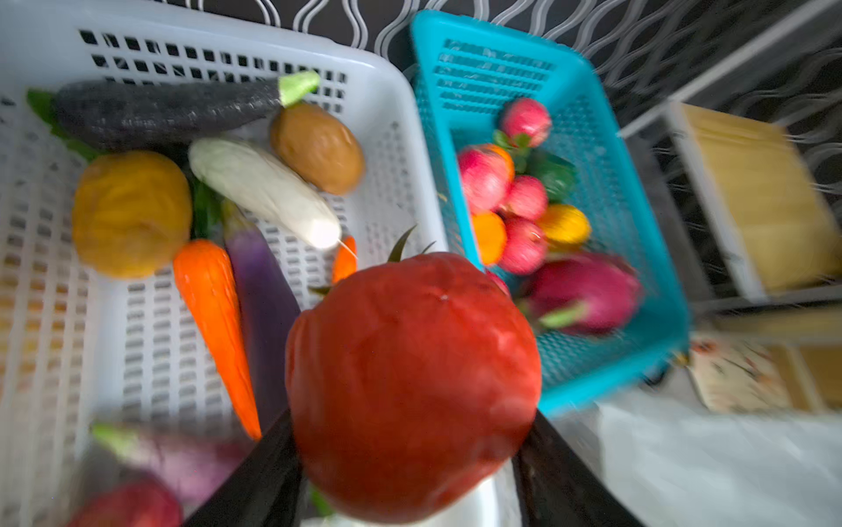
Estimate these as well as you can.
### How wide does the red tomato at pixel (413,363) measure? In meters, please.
0.063 meters

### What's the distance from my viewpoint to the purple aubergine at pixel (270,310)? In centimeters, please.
21.1 centimeters

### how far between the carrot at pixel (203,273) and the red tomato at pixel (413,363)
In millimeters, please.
210 millimeters

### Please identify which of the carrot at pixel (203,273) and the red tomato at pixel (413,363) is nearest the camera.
the red tomato

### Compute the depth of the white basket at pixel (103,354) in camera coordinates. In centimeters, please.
20.4 centimeters

